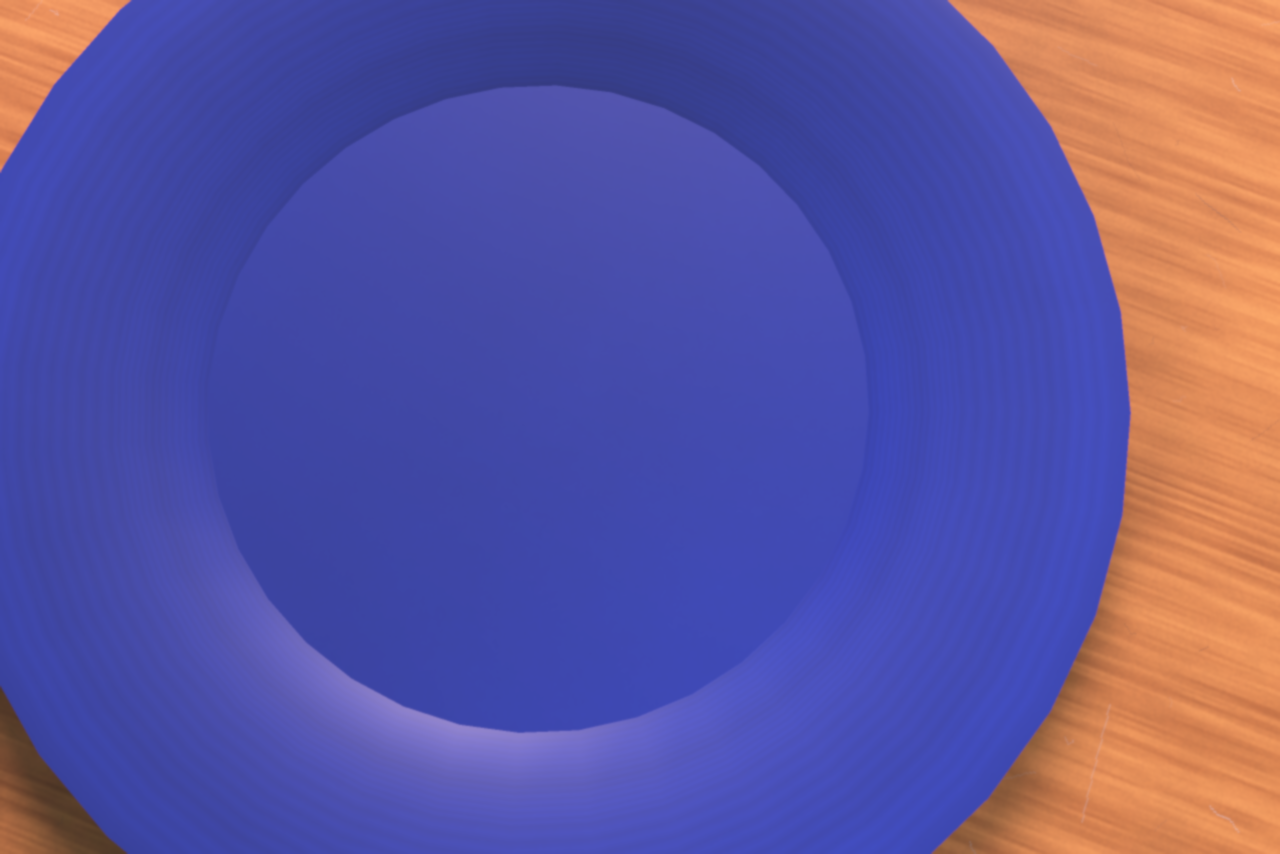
(1) Tell me the distance from the viewpoint to the surface at (343, 0). Measure in metres.
Solution: 0.337
(2) How far away does the plate located at (547, 426) sit from the point where this was shot in metres?
Solution: 0.328
(3) I want to know how far the surface at (417, 294) is from the camera. Measure in metres.
Solution: 0.333
(4) Estimate depth: the surface at (889, 98). Measure in metres.
Solution: 0.332
(5) what is distance of the surface at (800, 531) to the camera
Measure in metres.
Solution: 0.324
